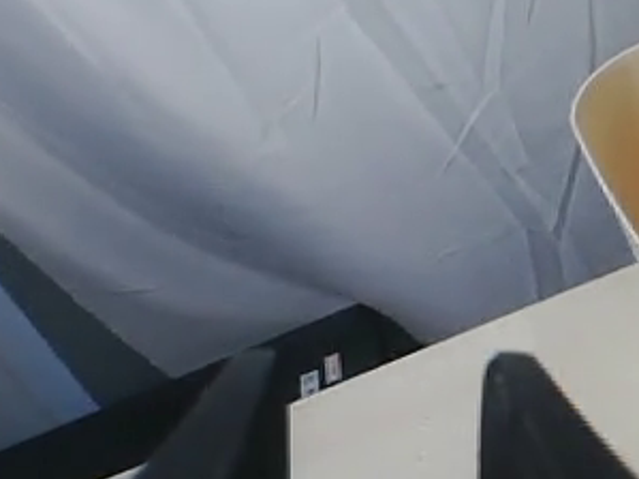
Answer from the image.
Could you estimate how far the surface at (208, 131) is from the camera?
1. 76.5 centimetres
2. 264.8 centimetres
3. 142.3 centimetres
1
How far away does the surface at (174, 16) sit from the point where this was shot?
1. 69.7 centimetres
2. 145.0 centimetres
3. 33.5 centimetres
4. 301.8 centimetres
1
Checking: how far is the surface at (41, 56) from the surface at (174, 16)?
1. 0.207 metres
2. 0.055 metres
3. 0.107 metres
3
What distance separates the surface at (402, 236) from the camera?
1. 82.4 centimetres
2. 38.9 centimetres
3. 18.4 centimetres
1
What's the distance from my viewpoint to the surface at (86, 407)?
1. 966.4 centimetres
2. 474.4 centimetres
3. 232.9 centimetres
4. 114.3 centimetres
4
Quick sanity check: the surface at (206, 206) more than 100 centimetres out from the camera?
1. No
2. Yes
1
